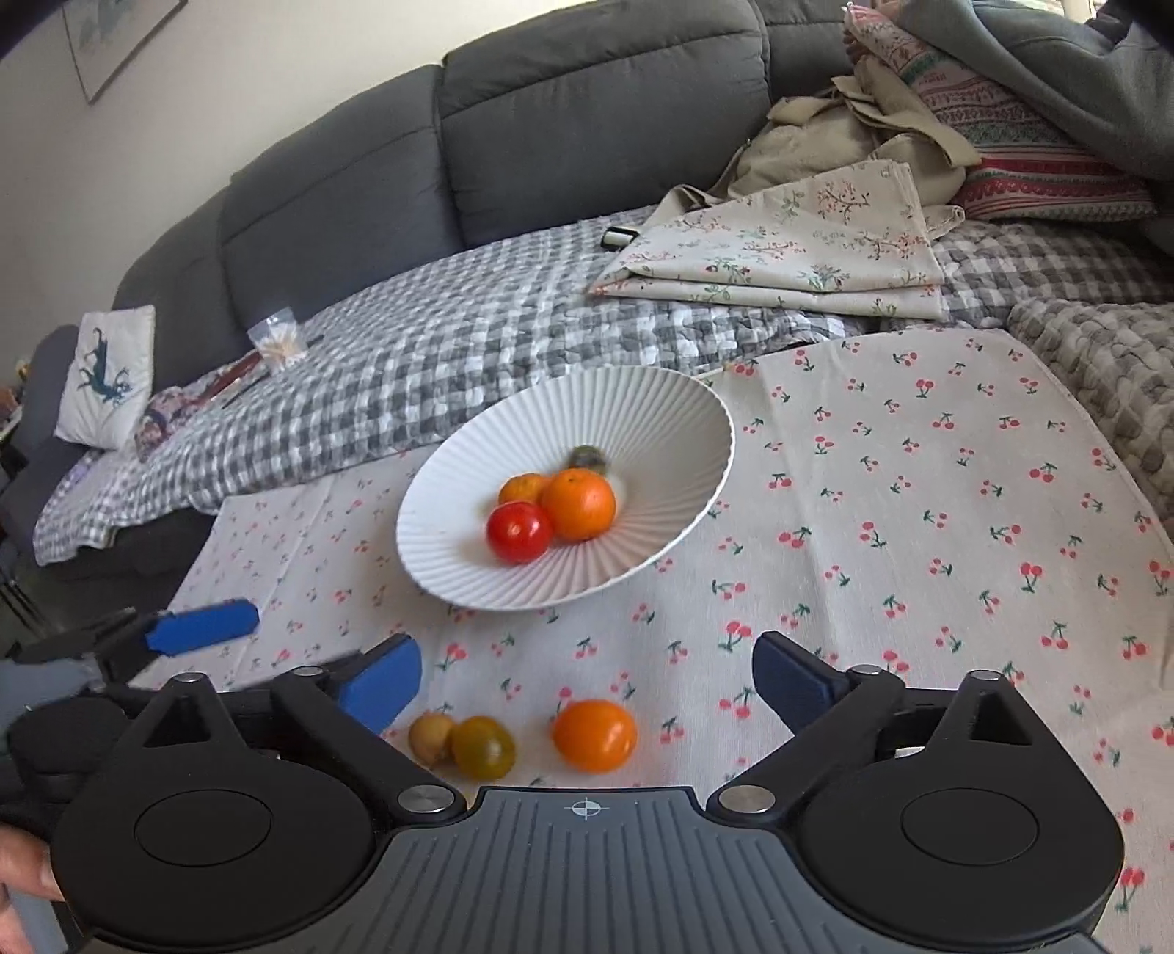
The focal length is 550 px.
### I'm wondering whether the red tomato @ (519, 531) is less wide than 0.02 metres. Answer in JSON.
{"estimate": false}

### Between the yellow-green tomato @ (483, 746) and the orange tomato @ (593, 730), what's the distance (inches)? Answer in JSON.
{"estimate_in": 2.0}

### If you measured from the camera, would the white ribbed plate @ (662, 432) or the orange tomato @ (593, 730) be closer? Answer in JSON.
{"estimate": "orange tomato"}

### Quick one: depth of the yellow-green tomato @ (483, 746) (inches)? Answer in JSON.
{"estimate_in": 8.8}

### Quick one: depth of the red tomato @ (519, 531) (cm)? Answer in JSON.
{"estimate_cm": 29.1}

